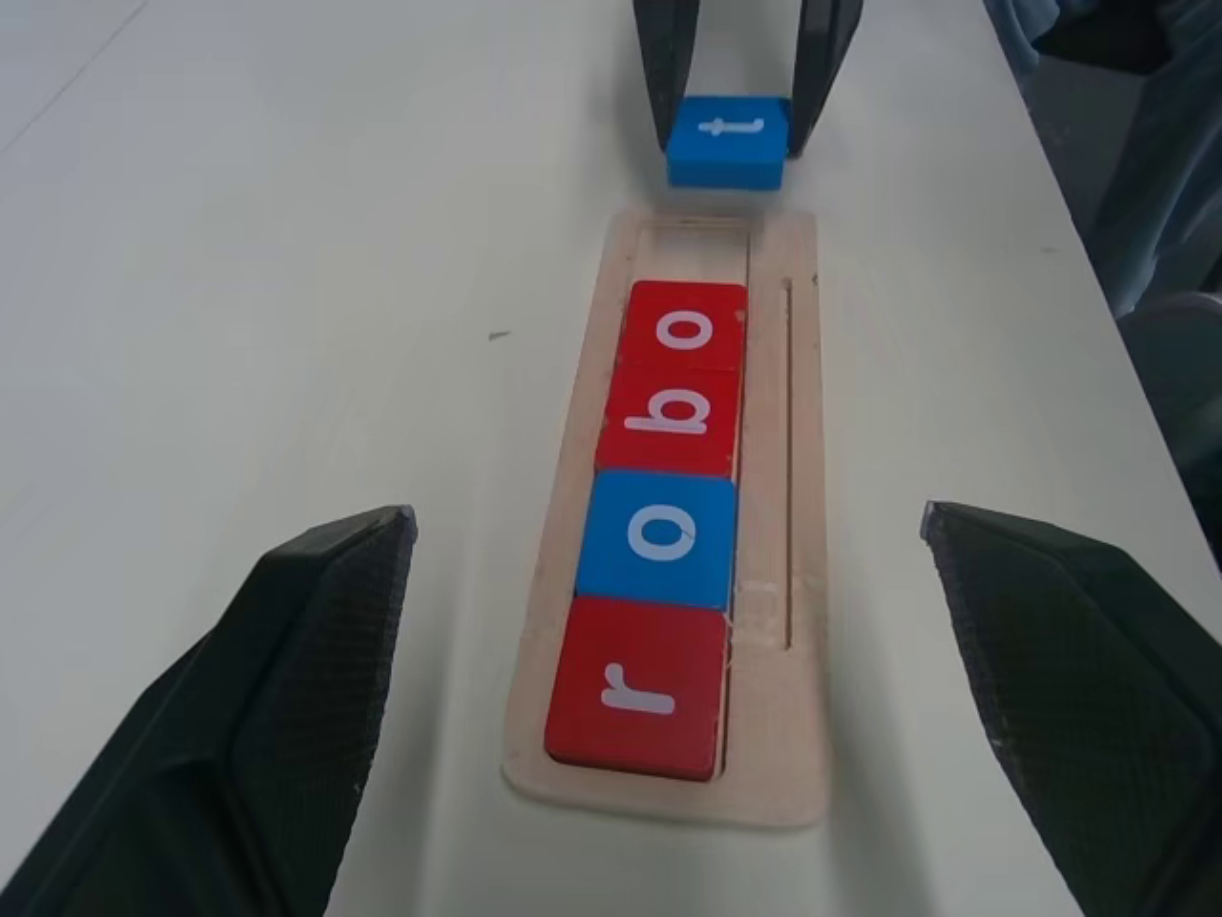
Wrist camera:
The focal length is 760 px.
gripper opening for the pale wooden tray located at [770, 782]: 0.057 m
